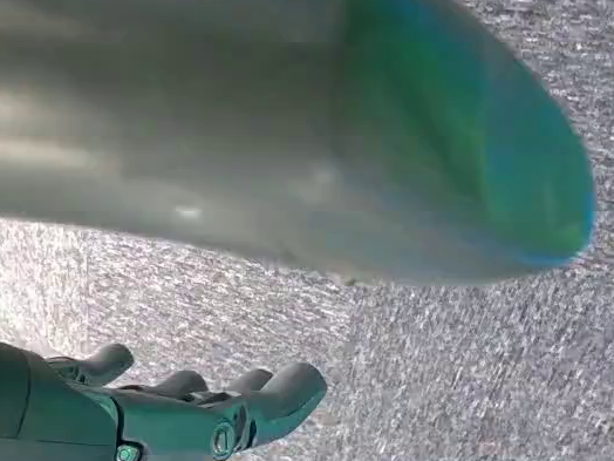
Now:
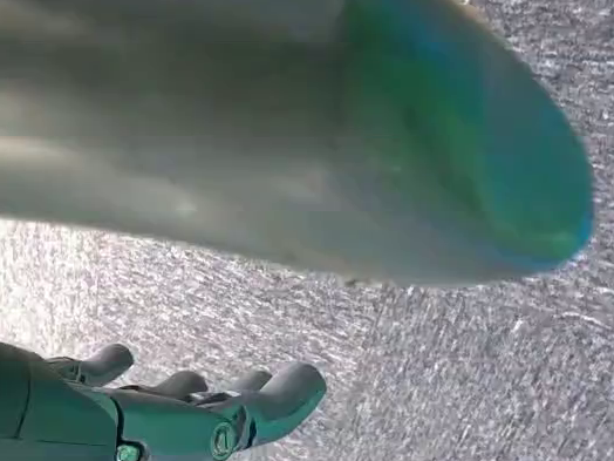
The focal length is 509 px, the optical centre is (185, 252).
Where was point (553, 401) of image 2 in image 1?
[541, 336]
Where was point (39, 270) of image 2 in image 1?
[27, 252]
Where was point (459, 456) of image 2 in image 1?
[454, 399]
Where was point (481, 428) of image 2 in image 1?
[473, 369]
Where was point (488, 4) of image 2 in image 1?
out of view
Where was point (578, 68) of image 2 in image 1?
[549, 1]
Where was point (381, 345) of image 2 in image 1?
[372, 296]
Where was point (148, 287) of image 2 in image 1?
[137, 260]
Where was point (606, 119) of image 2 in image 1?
[579, 50]
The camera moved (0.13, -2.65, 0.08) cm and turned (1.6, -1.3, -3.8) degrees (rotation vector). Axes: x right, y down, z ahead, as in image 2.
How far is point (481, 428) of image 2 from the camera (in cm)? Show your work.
In image 1: (473, 369)
Lens distortion: small
Corrected for the turn = (473, 369) rotated by (-1.6, 1.3, 3.8) degrees = (482, 405)
Parallax in y = 405 − 428 = -23 px
Pixels from centre = 405 − 252 = 153 px
Depth = (focal length × move down − pixels from centre × move ahead) / parallax = (509 × (-2.65) − 153 × 0.08) / (-23) = (-1348.85 − 12.24) / (-23) = -1361.09 / (-23) = 59.2 cm
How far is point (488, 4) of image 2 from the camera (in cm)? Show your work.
In image 1: out of view, so can't triangulate
Estimated depth ≈ 48.5 cm
